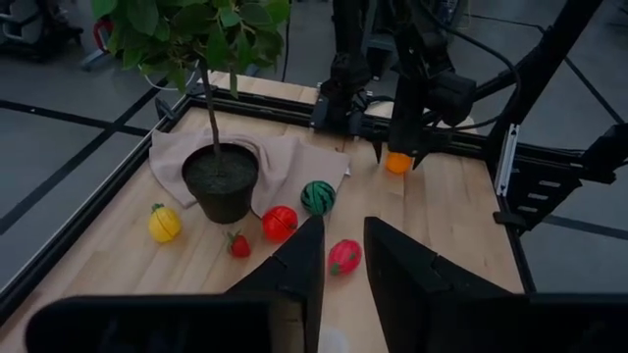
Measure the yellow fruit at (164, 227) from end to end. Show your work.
True size ≈ 5.3 cm
Edge pixels: (164, 208), (164, 241)
Size in pixels = 241 − 208 = 33 px
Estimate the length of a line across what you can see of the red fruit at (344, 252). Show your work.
True size ≈ 5.0 cm
Edge pixels: (344, 239), (344, 273)
Size in pixels = 273 − 239 = 34 px
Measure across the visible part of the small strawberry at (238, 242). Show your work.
True size ≈ 4.0 cm
Edge pixels: (237, 232), (240, 257)
Size in pixels = √((240 − 237)² + (257 − 232)²) = 25 px
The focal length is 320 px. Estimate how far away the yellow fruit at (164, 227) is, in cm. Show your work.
Distance from the camera = focal length × true size ÷ size in pixels = 320 × 5.3 ÷ 33 = 51.4 cm
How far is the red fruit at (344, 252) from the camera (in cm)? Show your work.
Distance from the camera = focal length × true size ÷ size in pixels = 320 × 5.0 ÷ 34 = 47.1 cm
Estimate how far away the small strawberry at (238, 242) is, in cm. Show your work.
Distance from the camera = focal length × true size ÷ size in pixels = 320 × 4.0 ÷ 25 = 51.2 cm
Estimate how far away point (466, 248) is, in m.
0.57
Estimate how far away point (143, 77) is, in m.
2.40
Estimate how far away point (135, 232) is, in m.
0.52
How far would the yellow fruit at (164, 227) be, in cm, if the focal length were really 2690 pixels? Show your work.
Distance from the camera = focal length × true size ÷ size in pixels = 2690 × 5.3 ÷ 33 = 432.0 cm
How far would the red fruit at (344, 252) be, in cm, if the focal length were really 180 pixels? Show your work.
Distance from the camera = focal length × true size ÷ size in pixels = 180 × 5.0 ÷ 34 = 26.5 cm
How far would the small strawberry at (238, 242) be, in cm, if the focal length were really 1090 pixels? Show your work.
Distance from the camera = focal length × true size ÷ size in pixels = 1090 × 4.0 ÷ 25 = 174.4 cm
